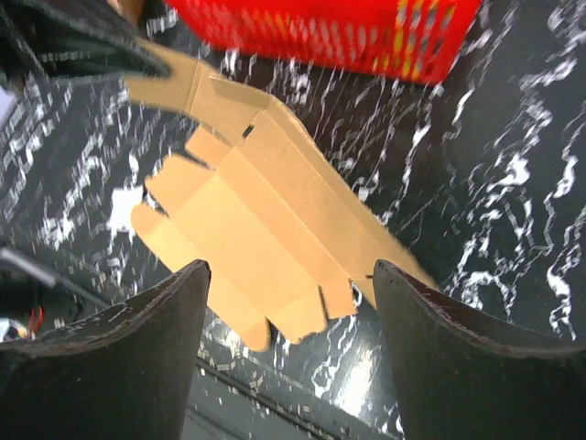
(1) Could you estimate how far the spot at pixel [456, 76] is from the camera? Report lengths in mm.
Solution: ~479 millimeters
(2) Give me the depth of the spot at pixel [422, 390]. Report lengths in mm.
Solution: ~92 millimeters
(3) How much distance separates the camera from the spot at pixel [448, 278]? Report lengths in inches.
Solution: ~17 inches
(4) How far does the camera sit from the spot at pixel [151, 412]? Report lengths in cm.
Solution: ~9 centimeters
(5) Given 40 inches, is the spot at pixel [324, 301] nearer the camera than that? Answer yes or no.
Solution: Yes
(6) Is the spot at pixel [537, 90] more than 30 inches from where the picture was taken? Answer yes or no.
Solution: No
